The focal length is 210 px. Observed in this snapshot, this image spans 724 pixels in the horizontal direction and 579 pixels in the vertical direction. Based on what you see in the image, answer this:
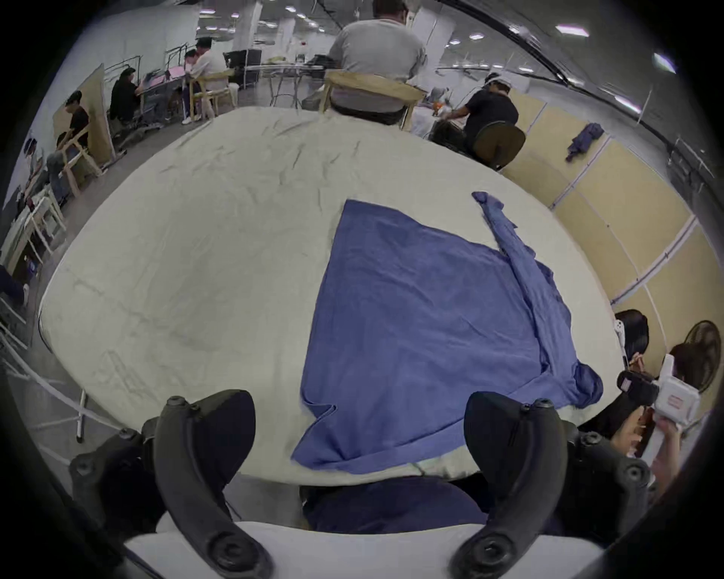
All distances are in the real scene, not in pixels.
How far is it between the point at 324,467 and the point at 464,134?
1.908 meters

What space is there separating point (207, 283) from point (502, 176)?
134.3 centimetres

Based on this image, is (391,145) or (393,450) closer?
(393,450)

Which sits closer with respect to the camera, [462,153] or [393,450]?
[393,450]

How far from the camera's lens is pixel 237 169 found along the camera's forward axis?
36.1 centimetres

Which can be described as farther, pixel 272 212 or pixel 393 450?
pixel 272 212

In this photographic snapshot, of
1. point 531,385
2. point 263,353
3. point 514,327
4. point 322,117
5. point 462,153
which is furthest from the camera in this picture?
point 462,153

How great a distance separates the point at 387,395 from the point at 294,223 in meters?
0.273

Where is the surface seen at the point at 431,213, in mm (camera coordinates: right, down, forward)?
(146, -164, 422)

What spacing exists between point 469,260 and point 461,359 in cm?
20.0

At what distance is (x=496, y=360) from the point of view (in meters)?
0.260

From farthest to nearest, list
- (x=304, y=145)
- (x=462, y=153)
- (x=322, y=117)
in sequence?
(x=462, y=153), (x=322, y=117), (x=304, y=145)

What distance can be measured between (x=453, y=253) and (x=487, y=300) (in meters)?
0.106

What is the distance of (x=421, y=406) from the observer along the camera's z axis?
0.211m

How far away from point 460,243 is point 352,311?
0.891ft

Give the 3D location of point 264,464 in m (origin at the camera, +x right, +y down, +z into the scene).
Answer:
(-0.094, 0.168, 0.148)

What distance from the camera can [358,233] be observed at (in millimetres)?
331

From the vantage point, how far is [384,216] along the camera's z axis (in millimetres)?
367

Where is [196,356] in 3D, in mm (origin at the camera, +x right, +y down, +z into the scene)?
(-180, 72, 181)

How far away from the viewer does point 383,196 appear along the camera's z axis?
16.18 inches

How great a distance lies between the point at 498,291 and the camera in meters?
0.346

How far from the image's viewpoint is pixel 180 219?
0.262 m

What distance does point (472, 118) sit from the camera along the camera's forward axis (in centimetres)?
117.6
